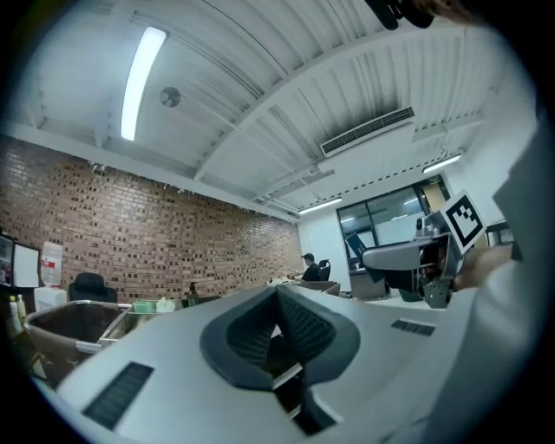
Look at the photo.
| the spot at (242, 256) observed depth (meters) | 2.95 |
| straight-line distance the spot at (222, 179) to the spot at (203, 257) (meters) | 1.87 |
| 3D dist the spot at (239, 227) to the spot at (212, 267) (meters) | 1.15 |
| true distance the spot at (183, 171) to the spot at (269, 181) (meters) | 2.06 |
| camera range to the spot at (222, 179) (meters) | 3.02 |
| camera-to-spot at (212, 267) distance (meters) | 2.31 |
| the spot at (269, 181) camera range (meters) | 3.38 |
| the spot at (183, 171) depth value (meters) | 2.38 |
